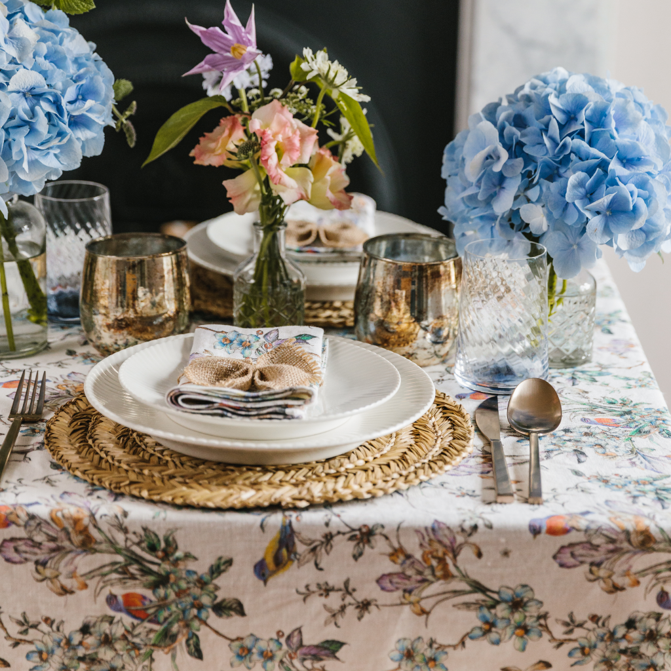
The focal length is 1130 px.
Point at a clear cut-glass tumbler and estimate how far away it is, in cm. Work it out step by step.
Pixel: (502, 315)
Edge pixels: (496, 393), (509, 240)
Size in the image = sqrt((509 - 496)^2 + (393 - 240)^2) = 154 px
Real size: about 13.4 cm
Depth = focal length * real size / size in the image = 1130 * 13.4 / 154 = 98.3 cm
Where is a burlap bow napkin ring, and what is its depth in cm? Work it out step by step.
Pixel: (257, 371)
Edge pixels: (184, 373), (320, 369)
Size in the image = sqrt((320 - 184)^2 + (373 - 369)^2) = 136 px
Real size: about 10.6 cm
Depth = focal length * real size / size in the image = 1130 * 10.6 / 136 = 88.1 cm
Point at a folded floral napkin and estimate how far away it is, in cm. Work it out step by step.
Pixel: (251, 372)
Edge pixels: (167, 392), (325, 364)
Size in the image = sqrt((325 - 167)^2 + (392 - 364)^2) = 160 px
Real size: about 12.4 cm
Depth = focal length * real size / size in the image = 1130 * 12.4 / 160 = 87.6 cm
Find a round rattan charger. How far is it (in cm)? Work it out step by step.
Pixel: (253, 482)
Edge pixels: (58, 462), (471, 449)
Size in the image = sqrt((471 - 58)^2 + (462 - 449)^2) = 413 px
Real size: about 30.6 cm
Depth = focal length * real size / size in the image = 1130 * 30.6 / 413 = 83.7 cm
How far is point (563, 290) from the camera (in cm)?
105.3
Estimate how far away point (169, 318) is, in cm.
105.3
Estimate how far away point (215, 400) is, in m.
0.821
